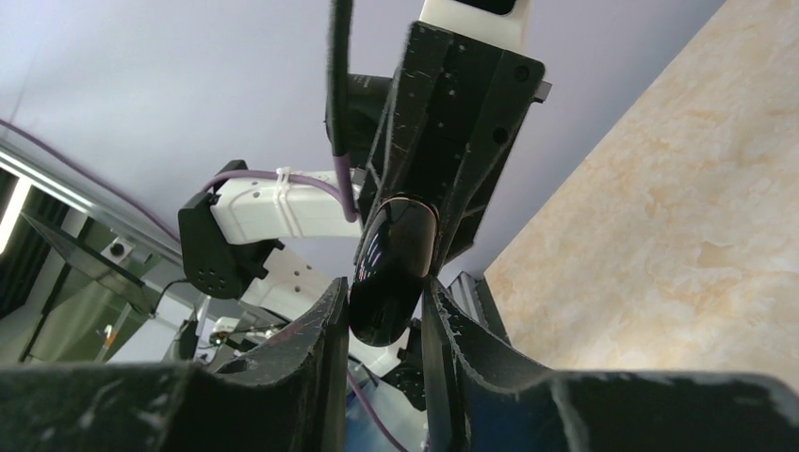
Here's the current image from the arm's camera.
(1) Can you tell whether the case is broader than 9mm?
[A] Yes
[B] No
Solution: [A] Yes
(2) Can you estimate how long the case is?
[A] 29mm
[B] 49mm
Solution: [B] 49mm
